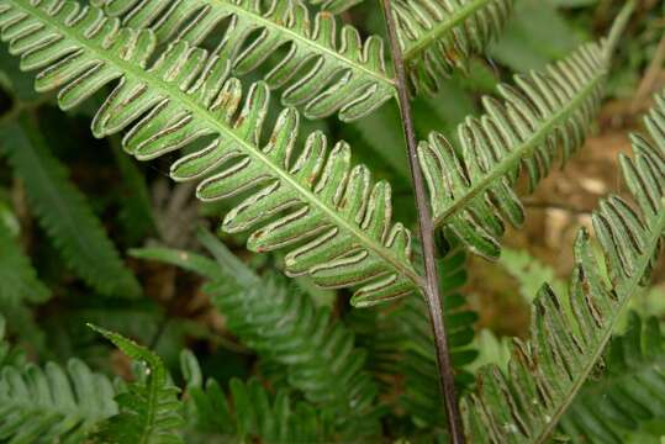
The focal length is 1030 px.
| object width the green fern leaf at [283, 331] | 3.9cm |
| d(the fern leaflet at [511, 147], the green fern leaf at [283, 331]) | 15.5cm |
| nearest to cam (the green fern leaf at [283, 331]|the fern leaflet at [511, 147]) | The fern leaflet |
